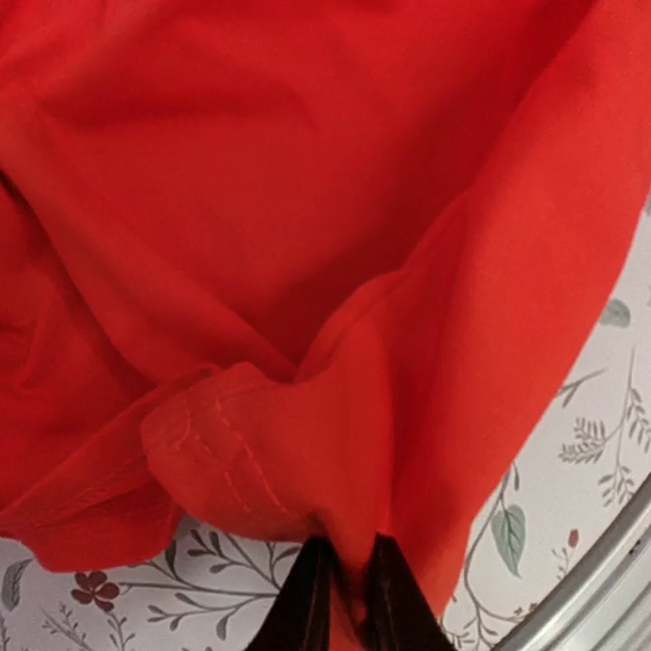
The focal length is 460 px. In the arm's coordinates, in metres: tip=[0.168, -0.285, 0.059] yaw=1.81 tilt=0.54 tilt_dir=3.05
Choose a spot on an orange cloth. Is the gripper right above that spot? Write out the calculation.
Orange cloth: at (269, 263)
Going straight down, the gripper lands at: (350, 553)
Error right in the image ≈ -0.016 m
Error up in the image ≈ 0.073 m
Image right, in the arm's axes = (cos(yaw), sin(yaw)) = (cos(1.81), sin(1.81)) = (-0.237, 0.972)
Image up, in the arm's axes = (-sin(yaw), cos(yaw)) = (-0.972, -0.237)
Move = error right × image right + error up × image up = -0.016 × (-0.237, 0.972) + 0.073 × (-0.972, -0.237) = (-0.067, -0.033) m
Goal = tip + move = (0.168, -0.285) + (-0.067, -0.033) = (0.101, -0.318) m
Length of the move = √((-0.067)² + (-0.033)²) = 0.075 m
Lined up (within 0.02 m)? 0.075 ≥ 0.02, so no
